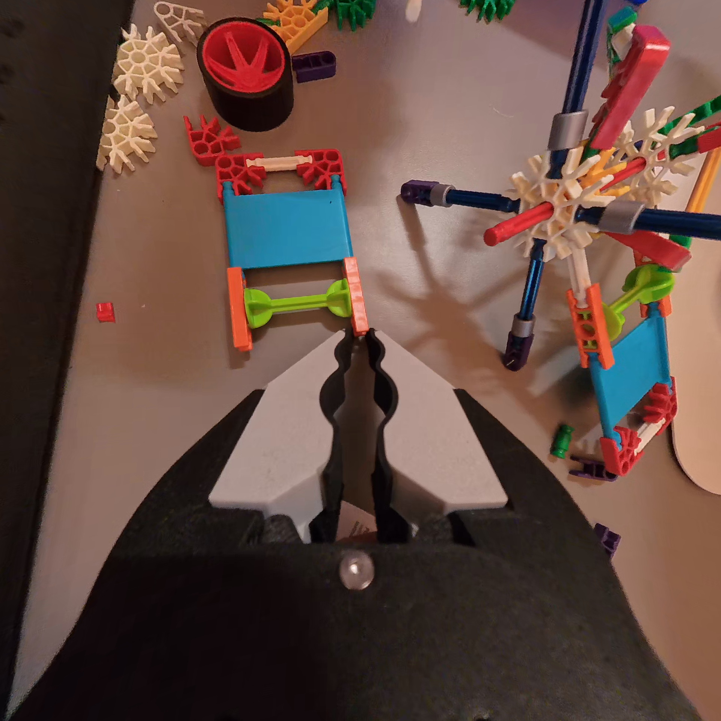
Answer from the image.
what depth is the green rod near (297, 302) at
Answer:
14 cm.
How much farther away does the point at (224, 214) sit than the bigger spoked toy model near (561, 212)?
Answer:
4 cm.
which of the point at (421, 15) and the orange bar near (358, 299) does the camera see from farther away
Answer:
The point at (421, 15).
Is the point at (685, 31) nearer to the point the photo was taken from than the point at (39, 2)? Return a boolean.
Answer:
False
